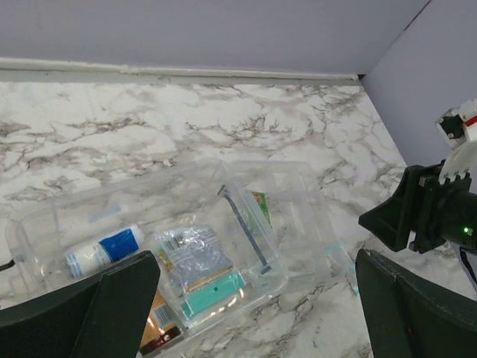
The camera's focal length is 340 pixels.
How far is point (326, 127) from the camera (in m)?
0.68
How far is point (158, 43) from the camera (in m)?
0.52
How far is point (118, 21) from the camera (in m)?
0.46
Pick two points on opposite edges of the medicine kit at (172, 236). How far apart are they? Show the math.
Actual size ≈ 21.9 cm
Edges: (148, 174), (208, 329)
Size in the image = √((208 − 148)² + (329 − 174)²) = 166 px
